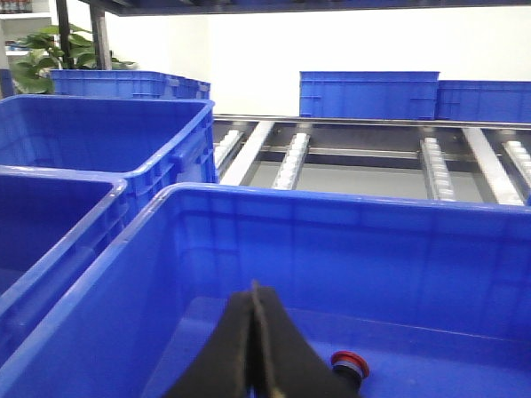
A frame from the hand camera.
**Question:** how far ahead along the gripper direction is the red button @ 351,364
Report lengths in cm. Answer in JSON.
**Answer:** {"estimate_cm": 25.0}

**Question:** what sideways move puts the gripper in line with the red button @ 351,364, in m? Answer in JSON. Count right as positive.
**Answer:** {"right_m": 0.099}

